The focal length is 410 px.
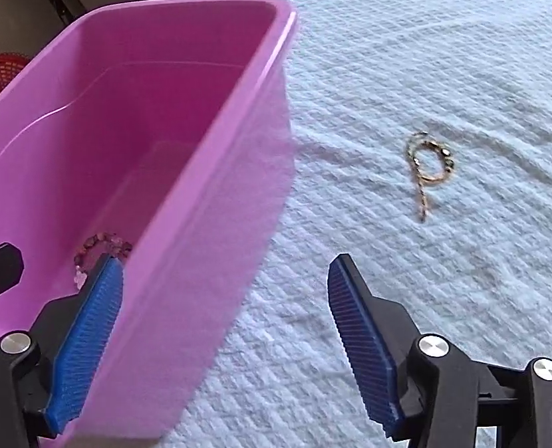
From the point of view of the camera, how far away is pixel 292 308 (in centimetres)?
35.0

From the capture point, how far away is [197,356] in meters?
0.29

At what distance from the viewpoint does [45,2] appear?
1.10m

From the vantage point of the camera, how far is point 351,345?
0.338 feet

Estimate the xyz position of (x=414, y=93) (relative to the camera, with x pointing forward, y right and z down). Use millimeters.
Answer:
(455, 169, -151)

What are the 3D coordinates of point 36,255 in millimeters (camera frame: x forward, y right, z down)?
(373, -245, 40)

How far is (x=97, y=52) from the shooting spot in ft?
1.23

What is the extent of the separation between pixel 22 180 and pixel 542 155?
53.8cm

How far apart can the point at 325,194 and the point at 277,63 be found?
0.584 ft

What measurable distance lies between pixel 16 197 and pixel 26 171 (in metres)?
0.03

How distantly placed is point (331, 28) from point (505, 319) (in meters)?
0.46

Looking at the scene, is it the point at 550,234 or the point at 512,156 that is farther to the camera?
the point at 512,156

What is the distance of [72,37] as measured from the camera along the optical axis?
34.6 centimetres

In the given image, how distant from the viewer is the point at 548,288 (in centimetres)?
30.5

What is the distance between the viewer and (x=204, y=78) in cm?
37.6

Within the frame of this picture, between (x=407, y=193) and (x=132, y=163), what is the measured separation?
0.32 m

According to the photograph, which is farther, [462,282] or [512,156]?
[512,156]

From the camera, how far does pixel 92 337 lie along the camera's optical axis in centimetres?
9.2

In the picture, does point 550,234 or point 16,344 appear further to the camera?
point 550,234

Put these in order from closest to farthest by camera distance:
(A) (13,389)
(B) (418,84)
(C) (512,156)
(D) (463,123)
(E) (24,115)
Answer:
(A) (13,389) < (E) (24,115) < (C) (512,156) < (D) (463,123) < (B) (418,84)

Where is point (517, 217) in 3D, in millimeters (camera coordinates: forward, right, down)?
(348, 235, 1)

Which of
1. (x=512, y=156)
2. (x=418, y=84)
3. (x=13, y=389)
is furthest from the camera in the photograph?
(x=418, y=84)

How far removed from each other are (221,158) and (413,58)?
39.3 cm
